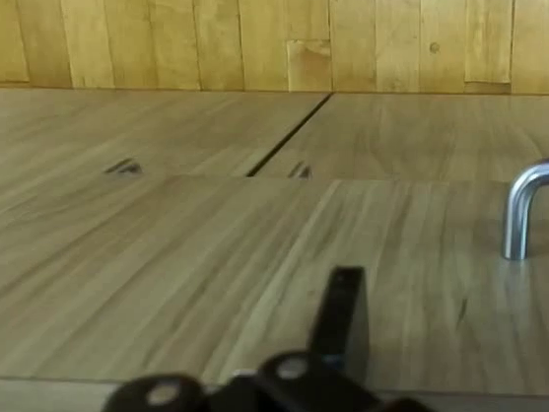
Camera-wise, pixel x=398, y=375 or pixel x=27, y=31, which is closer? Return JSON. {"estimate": "pixel x=398, y=375"}
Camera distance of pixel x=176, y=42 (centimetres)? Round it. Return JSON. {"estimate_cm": 92}
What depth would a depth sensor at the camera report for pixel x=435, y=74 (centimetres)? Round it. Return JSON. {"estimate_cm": 85}
